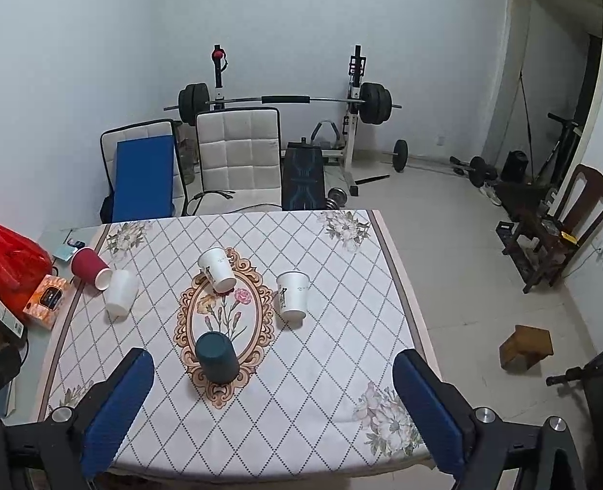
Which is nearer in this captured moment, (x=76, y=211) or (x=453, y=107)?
(x=76, y=211)

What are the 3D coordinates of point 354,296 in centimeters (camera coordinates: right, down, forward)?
(12.6, 11.9, 68.8)

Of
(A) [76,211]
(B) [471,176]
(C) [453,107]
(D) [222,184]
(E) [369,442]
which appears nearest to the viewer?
(E) [369,442]

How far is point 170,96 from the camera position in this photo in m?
2.04

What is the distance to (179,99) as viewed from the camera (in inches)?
71.06

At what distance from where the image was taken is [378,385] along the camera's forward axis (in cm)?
53.0

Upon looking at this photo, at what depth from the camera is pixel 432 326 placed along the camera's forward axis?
4.823 ft

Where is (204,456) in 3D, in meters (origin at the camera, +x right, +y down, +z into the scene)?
(-0.162, 0.369, 0.405)

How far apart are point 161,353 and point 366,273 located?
20.38 inches

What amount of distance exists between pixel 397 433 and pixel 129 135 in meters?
1.56

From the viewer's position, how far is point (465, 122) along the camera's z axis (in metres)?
2.50

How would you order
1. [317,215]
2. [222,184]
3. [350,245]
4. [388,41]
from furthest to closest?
[388,41] → [222,184] → [317,215] → [350,245]

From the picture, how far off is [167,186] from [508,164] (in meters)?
3.30

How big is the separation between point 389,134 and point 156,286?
8.288 ft

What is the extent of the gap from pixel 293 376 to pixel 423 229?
1.81 m

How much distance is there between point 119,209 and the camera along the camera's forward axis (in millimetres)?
1204

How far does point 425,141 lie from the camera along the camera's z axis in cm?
265.3

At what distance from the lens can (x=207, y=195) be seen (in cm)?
146.8

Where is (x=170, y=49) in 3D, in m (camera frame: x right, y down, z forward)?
(-0.945, -1.527, 1.766)

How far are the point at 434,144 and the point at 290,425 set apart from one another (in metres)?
2.93

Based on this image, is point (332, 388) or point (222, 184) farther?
point (222, 184)

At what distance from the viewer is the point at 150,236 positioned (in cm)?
80.1

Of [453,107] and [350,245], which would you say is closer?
[350,245]
